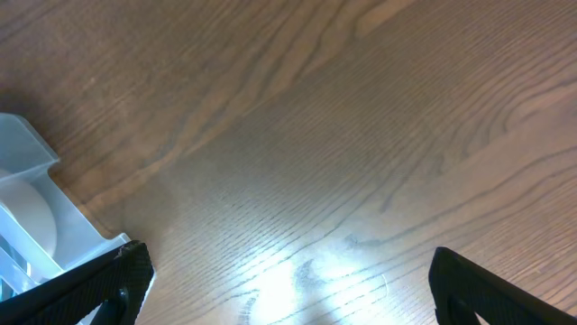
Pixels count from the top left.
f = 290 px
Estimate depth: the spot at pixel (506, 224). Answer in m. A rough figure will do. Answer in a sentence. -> Measured from the camera, the spot at pixel (506, 224) is 0.35 m away.
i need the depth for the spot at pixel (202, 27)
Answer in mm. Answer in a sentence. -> The z-distance from the camera to the spot at pixel (202, 27) is 297 mm.
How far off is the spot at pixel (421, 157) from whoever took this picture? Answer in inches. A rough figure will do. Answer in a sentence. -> Looking through the camera, the spot at pixel (421, 157) is about 13 in away.
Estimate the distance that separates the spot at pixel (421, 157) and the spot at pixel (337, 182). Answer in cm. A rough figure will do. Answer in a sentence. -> Between the spot at pixel (421, 157) and the spot at pixel (337, 182), the distance is 10 cm.
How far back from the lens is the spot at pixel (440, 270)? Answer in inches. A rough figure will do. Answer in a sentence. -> The range from the camera to the spot at pixel (440, 270) is 4 in.
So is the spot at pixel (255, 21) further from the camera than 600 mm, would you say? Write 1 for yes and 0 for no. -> 0
